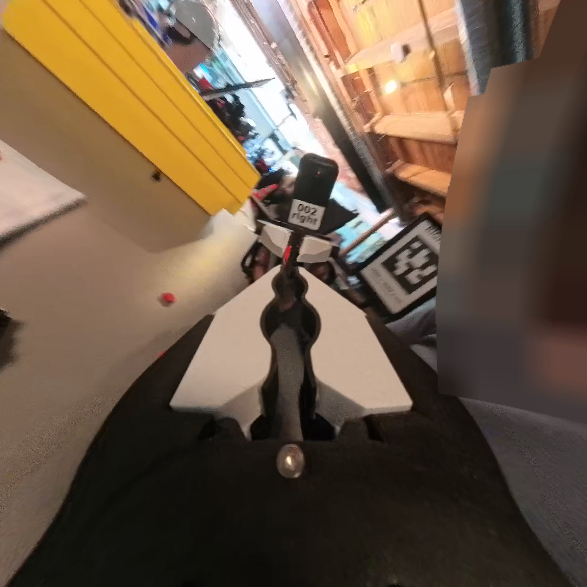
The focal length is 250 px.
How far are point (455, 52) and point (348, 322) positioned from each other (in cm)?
459.9

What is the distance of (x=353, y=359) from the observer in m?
0.08

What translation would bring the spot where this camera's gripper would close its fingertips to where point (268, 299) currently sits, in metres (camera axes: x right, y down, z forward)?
(-0.011, 0.018, -0.048)

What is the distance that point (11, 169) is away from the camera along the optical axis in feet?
0.48

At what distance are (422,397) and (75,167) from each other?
28.3 cm

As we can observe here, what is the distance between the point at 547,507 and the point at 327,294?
223 mm

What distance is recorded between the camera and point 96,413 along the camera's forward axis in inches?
4.18

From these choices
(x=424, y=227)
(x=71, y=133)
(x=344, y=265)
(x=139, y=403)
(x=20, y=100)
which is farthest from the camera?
(x=344, y=265)

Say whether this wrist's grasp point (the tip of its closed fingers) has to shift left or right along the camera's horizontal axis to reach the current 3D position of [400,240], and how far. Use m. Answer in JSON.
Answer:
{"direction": "right", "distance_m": 0.361}

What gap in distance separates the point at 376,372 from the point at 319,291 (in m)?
0.05

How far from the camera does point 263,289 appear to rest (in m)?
0.11

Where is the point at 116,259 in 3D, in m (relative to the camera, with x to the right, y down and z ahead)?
(-0.124, -0.024, 0.173)

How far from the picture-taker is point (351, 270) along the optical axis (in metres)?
0.92

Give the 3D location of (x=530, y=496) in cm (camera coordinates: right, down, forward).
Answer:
(16.8, 14.5, 17.5)

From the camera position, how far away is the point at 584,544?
0.15 m

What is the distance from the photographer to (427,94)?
3.93 meters

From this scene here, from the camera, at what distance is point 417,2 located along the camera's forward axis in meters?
2.76

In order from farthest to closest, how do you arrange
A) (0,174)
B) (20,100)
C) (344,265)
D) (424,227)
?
(344,265) > (424,227) > (20,100) > (0,174)

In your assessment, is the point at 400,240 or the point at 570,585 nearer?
the point at 570,585

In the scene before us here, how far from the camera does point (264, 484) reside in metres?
0.05

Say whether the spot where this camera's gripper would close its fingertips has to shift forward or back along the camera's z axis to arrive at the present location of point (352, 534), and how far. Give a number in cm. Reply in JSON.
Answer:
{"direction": "back", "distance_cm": 11.1}

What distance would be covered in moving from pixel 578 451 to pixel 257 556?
0.888ft

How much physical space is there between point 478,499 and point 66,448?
0.13m

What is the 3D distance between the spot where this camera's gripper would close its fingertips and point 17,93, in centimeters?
27.7

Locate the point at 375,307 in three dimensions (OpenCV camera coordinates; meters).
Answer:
(0.279, 0.049, 0.841)

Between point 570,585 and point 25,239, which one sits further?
point 25,239
